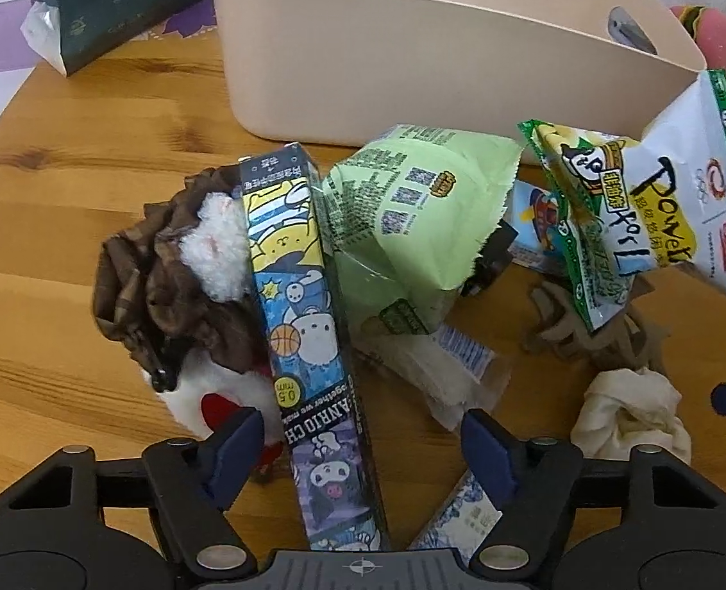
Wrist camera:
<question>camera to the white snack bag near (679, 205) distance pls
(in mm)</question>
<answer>159 mm</answer>
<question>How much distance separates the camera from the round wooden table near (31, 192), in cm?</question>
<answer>24.7 cm</answer>
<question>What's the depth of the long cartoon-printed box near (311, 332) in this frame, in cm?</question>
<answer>13.0 cm</answer>
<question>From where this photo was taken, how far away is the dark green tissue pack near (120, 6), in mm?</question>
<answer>295 mm</answer>
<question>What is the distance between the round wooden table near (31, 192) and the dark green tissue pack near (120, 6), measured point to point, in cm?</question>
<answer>17.3 cm</answer>
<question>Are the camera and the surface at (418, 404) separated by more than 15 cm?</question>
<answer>yes</answer>
